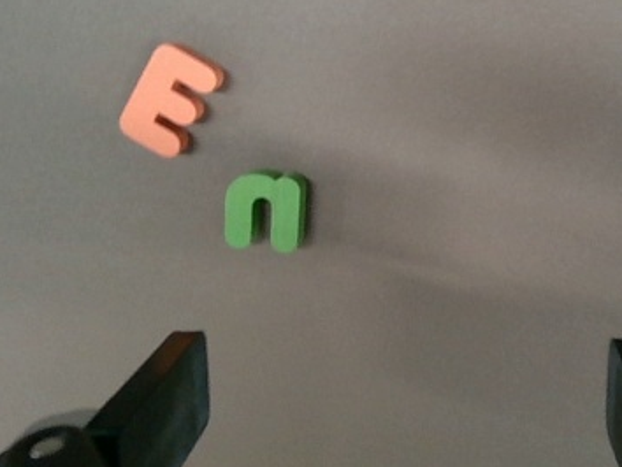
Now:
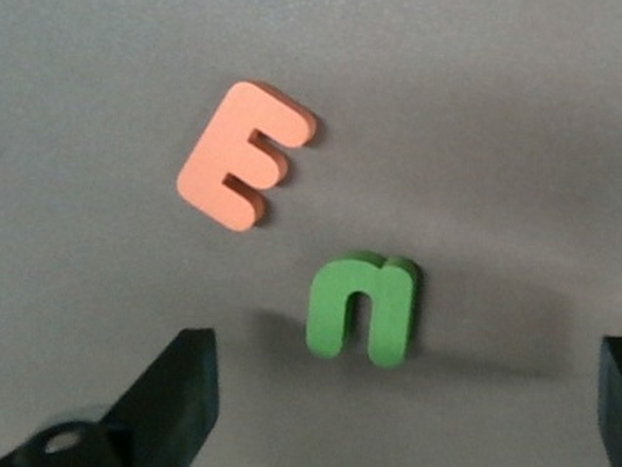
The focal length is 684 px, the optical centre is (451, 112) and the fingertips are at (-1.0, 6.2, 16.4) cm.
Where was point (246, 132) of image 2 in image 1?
[170, 83]
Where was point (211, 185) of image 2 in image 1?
[146, 123]
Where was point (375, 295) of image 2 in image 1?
[273, 200]
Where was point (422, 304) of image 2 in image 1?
[311, 206]
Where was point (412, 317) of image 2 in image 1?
[304, 216]
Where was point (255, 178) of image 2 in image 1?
[178, 117]
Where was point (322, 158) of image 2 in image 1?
[229, 101]
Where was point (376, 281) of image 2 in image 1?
[274, 190]
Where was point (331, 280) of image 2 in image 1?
[240, 190]
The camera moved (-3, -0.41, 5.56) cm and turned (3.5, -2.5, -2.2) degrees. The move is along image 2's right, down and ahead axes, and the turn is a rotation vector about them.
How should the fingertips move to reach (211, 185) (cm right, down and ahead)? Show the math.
Same point in image 1: (146, 123)
Lens distortion: small, but the point shifts too little to triangulate reliably
Depth by eye ≈ 15.5 cm
Right of the camera = (x - centre x) · depth / focal length = (211 - 451) · 15.5 / 684 = -5.4 cm
Down from the camera = (y - centre y) · depth / focal length = (185 - 112) · 15.5 / 684 = 1.7 cm
From the fingertips = (right, down, depth) - fingertips = (-5.4, 1.7, 15.5) - (-1.0, 6.2, 16.4) = (-4.4, -4.5, -0.9) cm
Between the fingers? no
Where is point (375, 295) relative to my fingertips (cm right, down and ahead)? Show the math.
Same point in image 1: (273, 200)
Lens distortion: small
Corrected for the turn = (273, 200) rotated by (-3.5, 2.5, 2.2) degrees = (299, 235)
Parallax in x = 299 - 375 = -76 px
Pixels from centre = 299 - 451 = -152 px
Depth = (focal length · move right - pixels from centre · move ahead) / parallax = (684 · (-3) - (-152) · 5.56) / (-76) = (-2052 - (-845.12)) / (-76) = -1206.88 / (-76) = 15.9 cm
Right of the camera = (x - centre x) · depth / focal length = (375 - 451) · 15.9 / 684 = -1.8 cm
Down from the camera = (y - centre y) · depth / focal length = (295 - 112) · 15.9 / 684 = 4.3 cm
From the fingertips = (right, down, depth) - fingertips = (-1.8, 4.3, 15.9) - (-1.0, 6.2, 16.4) = (-0.8, -1.9, -0.5) cm
Between the fingers? no
